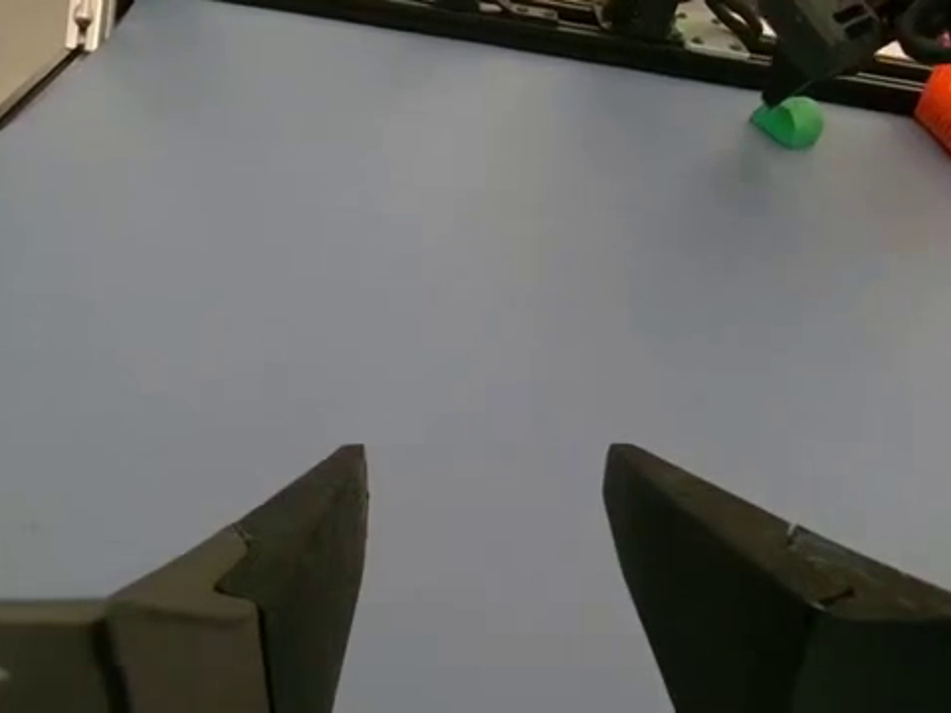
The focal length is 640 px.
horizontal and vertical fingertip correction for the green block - right: 226 mm; up: 55 mm
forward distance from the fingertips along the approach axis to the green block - 344 mm
